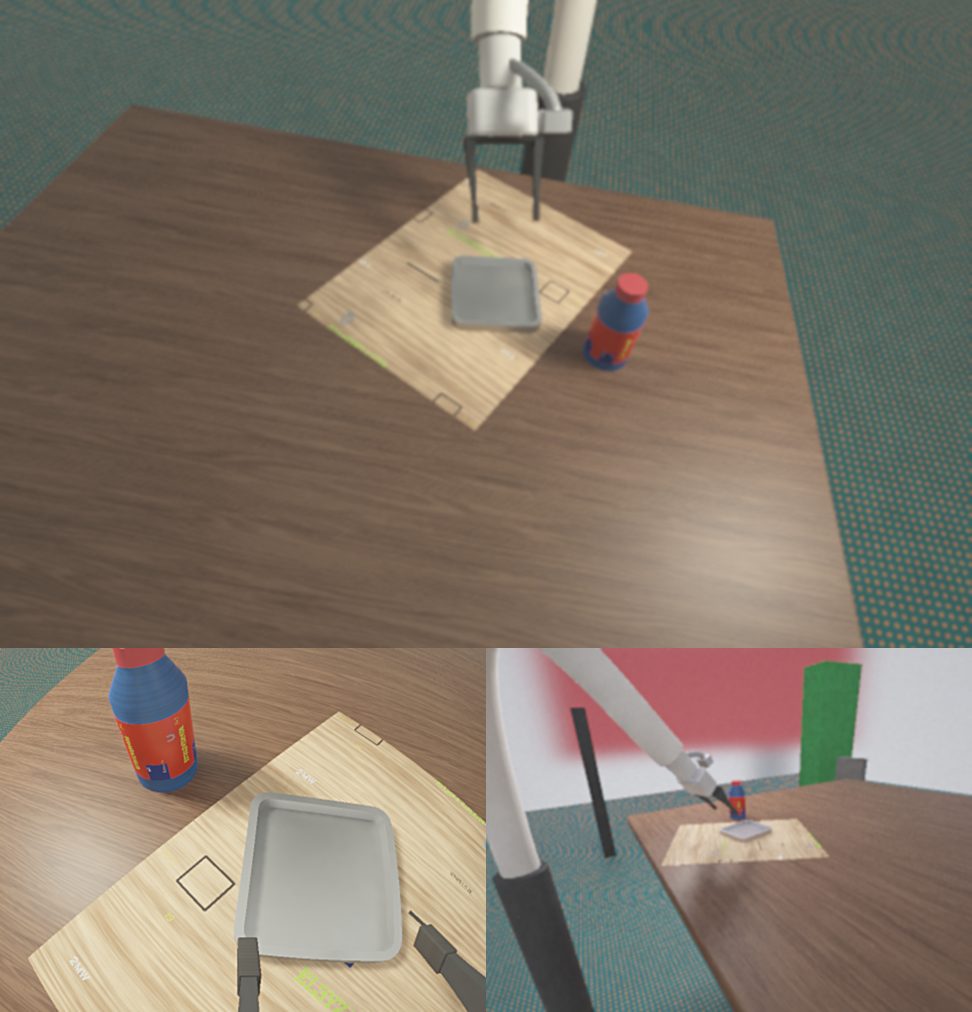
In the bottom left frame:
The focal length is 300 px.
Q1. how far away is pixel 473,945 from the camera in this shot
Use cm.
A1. Roughly 16.3 cm.

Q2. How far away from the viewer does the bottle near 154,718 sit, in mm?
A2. Roughly 161 mm.

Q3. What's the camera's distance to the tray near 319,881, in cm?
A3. Roughly 18.6 cm.

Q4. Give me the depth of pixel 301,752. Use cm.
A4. Roughly 24.7 cm.

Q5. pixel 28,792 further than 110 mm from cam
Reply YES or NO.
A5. YES.

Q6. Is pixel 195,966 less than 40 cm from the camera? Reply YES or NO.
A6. YES.

